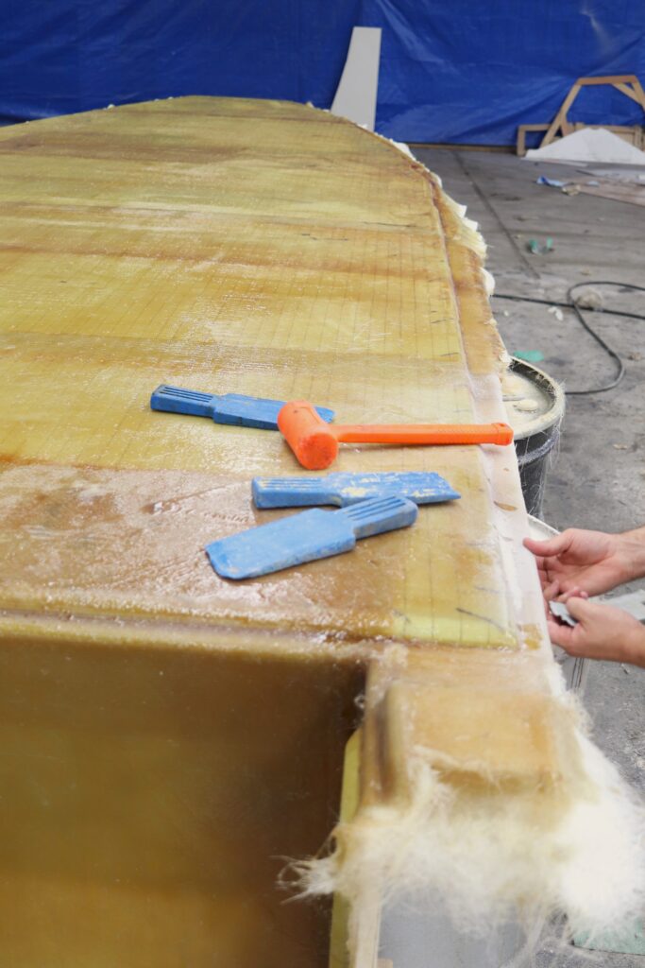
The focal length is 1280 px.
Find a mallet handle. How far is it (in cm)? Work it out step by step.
Position in the image: (425, 433)
Edge pixels: (330, 429), (512, 435)
Apparent size = √((512 - 330)² + (435 - 429)²) = 182 px
True size ≈ 23.6 cm
Distance = focal length · true size / apparent size = 1280 · 23.6 / 182 = 166.0 cm
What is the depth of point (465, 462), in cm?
163.7
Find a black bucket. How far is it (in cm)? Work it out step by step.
Position in the image: (533, 426)
Edge pixels: (529, 364), (536, 517)
Apparent size = √((536 - 529)² + (517 - 364)²) = 153 px
True size ≈ 33.1 cm
Distance = focal length · true size / apparent size = 1280 · 33.1 / 153 = 276.9 cm
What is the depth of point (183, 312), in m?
2.06
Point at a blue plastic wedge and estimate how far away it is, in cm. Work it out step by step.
Position in the image: (307, 536)
Edge pixels: (212, 563), (415, 508)
Apparent size = √((415 - 212)² + (563 - 508)²) = 210 px
True size ≈ 23.6 cm
Distance = focal length · true size / apparent size = 1280 · 23.6 / 210 = 143.8 cm
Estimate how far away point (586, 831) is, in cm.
120.2
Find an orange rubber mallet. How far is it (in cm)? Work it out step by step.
Position in the image: (328, 437)
Edge pixels: (283, 435), (512, 435)
Apparent size = 512 - 283 = 229 px
True size ≈ 29.2 cm
Distance = focal length · true size / apparent size = 1280 · 29.2 / 229 = 163.2 cm
